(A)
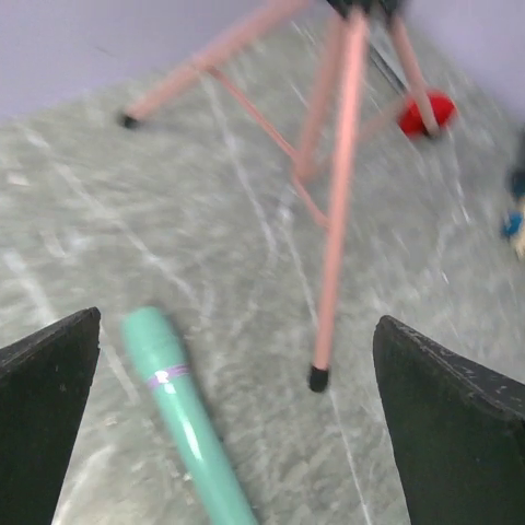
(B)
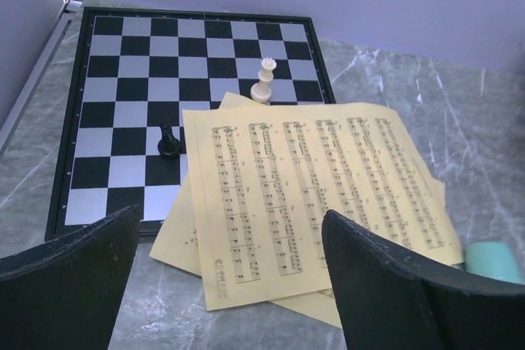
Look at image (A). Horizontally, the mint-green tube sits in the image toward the left.
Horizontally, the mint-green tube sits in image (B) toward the right.
